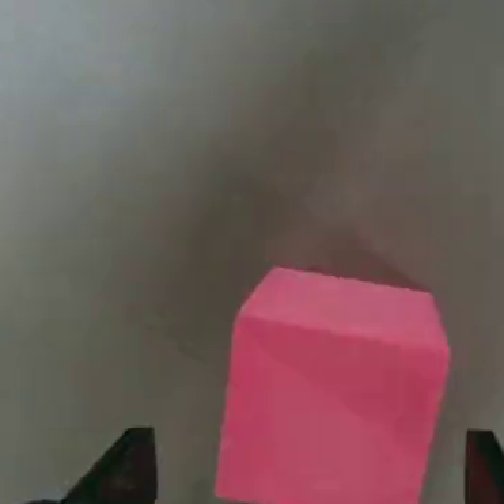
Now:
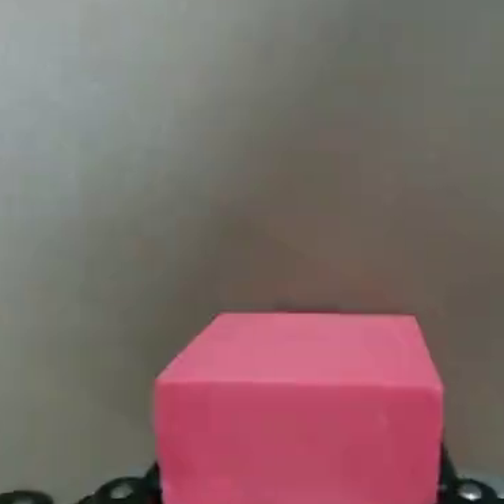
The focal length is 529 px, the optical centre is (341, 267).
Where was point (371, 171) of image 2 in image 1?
[362, 145]
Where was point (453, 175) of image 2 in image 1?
[431, 155]
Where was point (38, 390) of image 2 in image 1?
[57, 312]
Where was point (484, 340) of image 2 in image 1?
[444, 296]
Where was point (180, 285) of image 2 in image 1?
[189, 230]
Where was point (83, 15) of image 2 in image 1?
out of view
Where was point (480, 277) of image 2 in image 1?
[446, 243]
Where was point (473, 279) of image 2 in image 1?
[440, 244]
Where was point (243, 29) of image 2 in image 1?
[261, 10]
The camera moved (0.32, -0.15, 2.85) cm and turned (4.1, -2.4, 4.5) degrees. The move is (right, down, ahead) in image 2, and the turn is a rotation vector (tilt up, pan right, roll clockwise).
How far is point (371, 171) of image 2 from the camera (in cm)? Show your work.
In image 1: (362, 145)
Lens distortion: small
With the camera's turn undone = (362, 145) rotated by (-4.1, 2.4, -4.5) degrees = (376, 182)
Parallax in y = 182 - 171 = 11 px
Pixels from centre = 182 - 267 = -85 px
Depth = (focal length · move down - pixels from centre · move ahead) / parallax = (529 · (-0.15) - (-85) · 2.85) / 11 = (-79.35 - (-242.25)) / 11 = 162.9 / 11 = 14.8 cm
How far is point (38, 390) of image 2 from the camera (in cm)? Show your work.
In image 1: (57, 312)
Lens distortion: small
With the camera's turn undone = (57, 312) rotated by (-4.1, 2.4, -4.5) degrees = (88, 370)
Parallax in x = 88 - 38 = 50 px
Pixels from centre = 88 - 341 = -253 px
Depth = (focal length · move right - pixels from centre · move ahead) / parallax = (529 · 0.32 - (-253) · 2.85) / 50 = (169.28 - (-721.05)) / 50 = 890.33 / 50 = 17.8 cm
